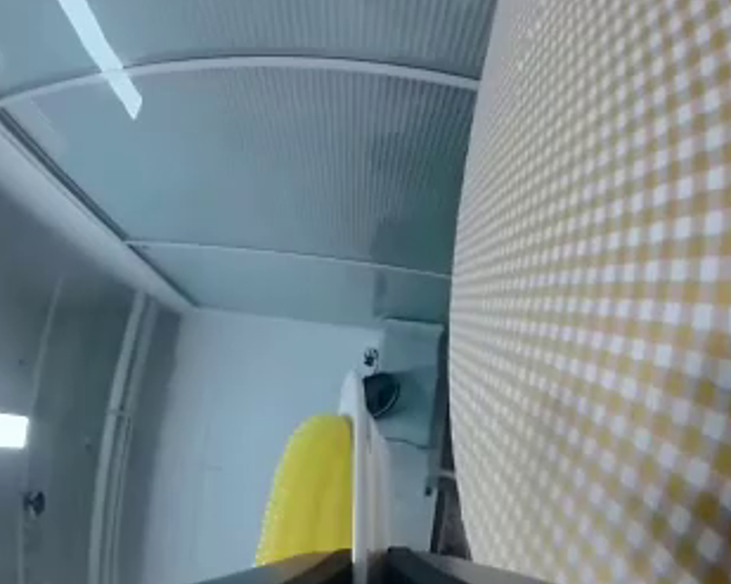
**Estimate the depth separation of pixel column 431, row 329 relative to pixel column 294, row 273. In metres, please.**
Just about 0.4 m.

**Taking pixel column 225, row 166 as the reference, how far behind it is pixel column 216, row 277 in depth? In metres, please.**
That's about 1.0 m.

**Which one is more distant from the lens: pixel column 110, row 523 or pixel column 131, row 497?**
My answer is pixel column 131, row 497.

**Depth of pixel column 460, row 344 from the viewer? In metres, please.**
0.5 m from the camera.

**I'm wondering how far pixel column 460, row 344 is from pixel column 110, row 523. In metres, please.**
About 3.0 m.

